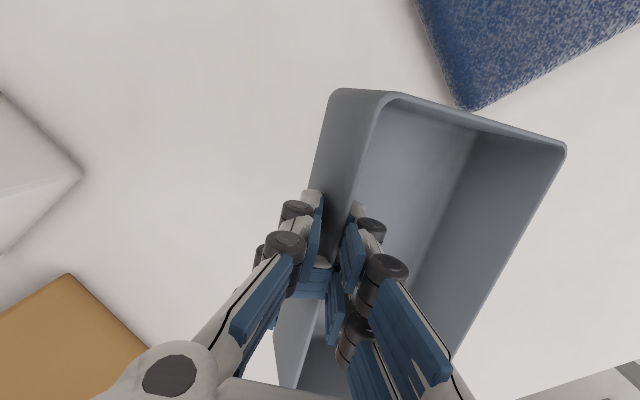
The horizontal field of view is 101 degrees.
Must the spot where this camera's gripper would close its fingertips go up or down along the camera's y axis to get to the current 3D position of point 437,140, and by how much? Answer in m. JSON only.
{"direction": "up", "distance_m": 0.071}

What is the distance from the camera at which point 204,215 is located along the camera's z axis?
480 millimetres

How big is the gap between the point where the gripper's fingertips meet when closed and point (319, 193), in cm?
2.9

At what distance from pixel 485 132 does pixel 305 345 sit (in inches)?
7.67

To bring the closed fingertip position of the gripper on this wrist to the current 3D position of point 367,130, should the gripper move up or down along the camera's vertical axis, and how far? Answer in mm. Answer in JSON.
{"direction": "up", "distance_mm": 55}

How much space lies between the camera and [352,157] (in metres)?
0.13

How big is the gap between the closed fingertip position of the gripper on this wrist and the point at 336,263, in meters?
0.01

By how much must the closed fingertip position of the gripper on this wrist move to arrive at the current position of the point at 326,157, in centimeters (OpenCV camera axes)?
(0.2, -5.0, 1.3)

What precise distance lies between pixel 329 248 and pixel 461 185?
142 mm

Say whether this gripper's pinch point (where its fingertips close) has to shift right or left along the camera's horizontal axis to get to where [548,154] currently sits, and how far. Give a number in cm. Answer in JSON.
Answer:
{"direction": "right", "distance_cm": 13.7}

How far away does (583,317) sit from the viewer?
21.25 inches

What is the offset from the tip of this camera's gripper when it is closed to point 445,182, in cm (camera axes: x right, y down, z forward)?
(10.4, -4.0, 7.7)

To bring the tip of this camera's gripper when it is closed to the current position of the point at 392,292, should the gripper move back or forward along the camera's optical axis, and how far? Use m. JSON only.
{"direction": "back", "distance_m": 0.064}

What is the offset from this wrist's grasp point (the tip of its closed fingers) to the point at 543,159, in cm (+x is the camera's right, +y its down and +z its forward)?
(13.6, -5.0, 1.8)

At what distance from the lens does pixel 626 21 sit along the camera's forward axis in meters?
0.33

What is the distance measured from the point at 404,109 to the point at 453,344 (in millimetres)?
184

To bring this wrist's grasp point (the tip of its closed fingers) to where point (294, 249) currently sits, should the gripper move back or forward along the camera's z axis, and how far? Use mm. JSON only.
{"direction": "back", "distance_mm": 58}

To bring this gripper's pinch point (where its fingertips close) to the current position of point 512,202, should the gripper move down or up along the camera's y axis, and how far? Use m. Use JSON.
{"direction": "up", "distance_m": 0.023}

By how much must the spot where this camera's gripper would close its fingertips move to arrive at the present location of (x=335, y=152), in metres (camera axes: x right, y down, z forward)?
(0.007, -0.051, 0.000)

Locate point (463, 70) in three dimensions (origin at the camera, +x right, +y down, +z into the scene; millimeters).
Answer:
(188, -170, 349)
